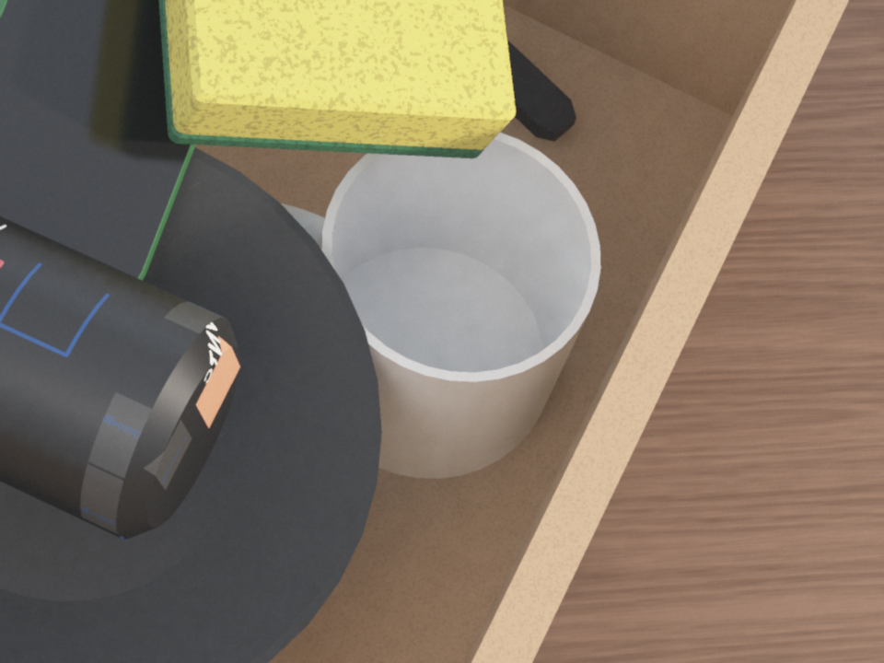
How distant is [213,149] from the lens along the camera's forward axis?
816 millimetres

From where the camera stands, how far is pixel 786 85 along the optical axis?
0.66 m

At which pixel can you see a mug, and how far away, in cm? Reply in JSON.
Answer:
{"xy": [461, 295], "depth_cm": 80.2}

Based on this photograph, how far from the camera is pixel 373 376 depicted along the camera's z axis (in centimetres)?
69.2

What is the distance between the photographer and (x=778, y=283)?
82.7cm

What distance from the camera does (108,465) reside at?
0.59m

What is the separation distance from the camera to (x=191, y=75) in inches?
25.42

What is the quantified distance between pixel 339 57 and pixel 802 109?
25.4 cm

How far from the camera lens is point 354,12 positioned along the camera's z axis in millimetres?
669

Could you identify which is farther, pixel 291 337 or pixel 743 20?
pixel 743 20

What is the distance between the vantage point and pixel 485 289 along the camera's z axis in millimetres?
804

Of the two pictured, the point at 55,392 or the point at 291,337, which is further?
the point at 291,337

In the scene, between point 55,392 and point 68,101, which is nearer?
point 55,392

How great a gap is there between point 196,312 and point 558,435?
21.3cm

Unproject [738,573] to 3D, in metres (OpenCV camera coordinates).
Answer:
(0.101, 0.082, 0.783)

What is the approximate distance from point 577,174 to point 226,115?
0.21 metres

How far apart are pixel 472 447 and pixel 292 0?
17.0 cm

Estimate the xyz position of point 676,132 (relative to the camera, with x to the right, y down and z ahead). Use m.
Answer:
(0.086, -0.073, 0.842)
